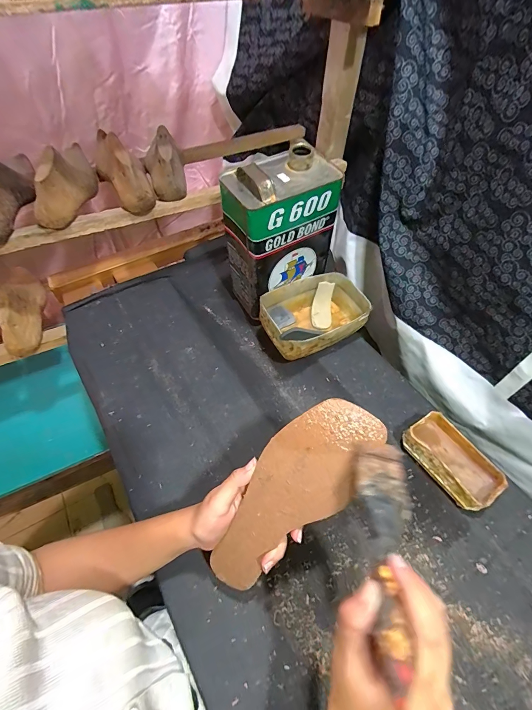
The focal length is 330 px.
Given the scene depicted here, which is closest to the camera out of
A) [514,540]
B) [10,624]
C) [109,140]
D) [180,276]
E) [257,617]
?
[10,624]

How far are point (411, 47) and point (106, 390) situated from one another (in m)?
0.693

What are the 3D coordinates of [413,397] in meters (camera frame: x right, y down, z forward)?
(0.242, 0.070, 0.535)

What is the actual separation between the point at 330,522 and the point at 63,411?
0.671 metres

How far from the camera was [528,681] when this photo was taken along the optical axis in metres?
0.368

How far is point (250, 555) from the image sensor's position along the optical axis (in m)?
0.321

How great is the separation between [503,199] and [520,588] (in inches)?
20.00

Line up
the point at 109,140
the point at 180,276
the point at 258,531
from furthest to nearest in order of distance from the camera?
the point at 180,276
the point at 109,140
the point at 258,531

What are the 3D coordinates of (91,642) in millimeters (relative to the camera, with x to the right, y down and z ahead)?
(-120, 198, 226)

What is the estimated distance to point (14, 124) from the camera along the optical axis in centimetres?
69.0

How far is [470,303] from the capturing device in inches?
22.77

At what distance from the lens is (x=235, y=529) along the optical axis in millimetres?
325

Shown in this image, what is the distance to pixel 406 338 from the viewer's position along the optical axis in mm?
704

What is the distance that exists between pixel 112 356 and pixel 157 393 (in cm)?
11.4

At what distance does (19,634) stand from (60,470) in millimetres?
602

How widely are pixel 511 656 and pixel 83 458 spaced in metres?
0.784

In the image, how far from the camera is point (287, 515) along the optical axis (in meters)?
0.302

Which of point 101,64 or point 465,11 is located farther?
point 101,64

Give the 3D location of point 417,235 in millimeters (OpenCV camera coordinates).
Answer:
(289, -228, 627)

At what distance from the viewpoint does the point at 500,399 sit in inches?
23.78

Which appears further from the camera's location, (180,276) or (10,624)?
(180,276)

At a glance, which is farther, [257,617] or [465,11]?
[465,11]

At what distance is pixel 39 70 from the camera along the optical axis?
699 mm
